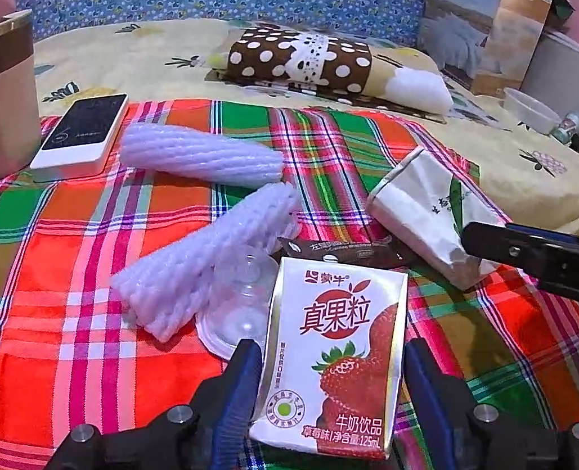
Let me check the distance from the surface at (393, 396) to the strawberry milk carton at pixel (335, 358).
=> 2.4 cm
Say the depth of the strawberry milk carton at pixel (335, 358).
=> 11.2 cm
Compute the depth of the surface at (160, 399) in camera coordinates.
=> 13.0 cm
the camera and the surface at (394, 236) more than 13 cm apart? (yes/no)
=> Yes
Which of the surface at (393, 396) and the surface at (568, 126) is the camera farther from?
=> The surface at (568, 126)
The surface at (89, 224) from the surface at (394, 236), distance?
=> 20.0 cm
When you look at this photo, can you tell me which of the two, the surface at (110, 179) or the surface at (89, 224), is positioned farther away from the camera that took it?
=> The surface at (110, 179)
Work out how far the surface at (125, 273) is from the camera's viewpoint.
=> 13.8 cm
